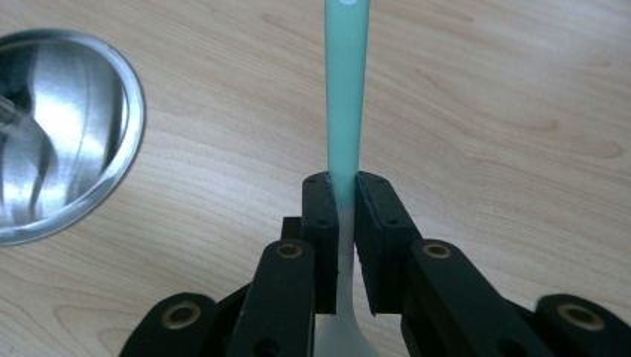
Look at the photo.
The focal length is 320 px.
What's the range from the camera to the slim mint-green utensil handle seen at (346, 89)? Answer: Around 8.3cm.
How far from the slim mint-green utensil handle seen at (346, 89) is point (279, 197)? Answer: Around 12.1cm.
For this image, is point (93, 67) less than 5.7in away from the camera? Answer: No.
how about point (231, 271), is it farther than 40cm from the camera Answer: No.
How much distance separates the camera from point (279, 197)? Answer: Around 19.5cm.
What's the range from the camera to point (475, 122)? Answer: Around 21.0cm.
